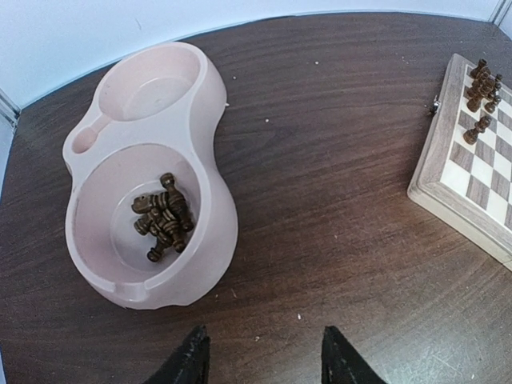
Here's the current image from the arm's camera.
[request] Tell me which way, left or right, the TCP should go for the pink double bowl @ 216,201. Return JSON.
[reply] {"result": "left"}
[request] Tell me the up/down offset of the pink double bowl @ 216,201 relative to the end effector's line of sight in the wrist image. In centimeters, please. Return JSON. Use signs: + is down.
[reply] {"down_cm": -0.4}
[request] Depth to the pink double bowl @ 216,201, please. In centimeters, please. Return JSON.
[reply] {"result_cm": 19.8}
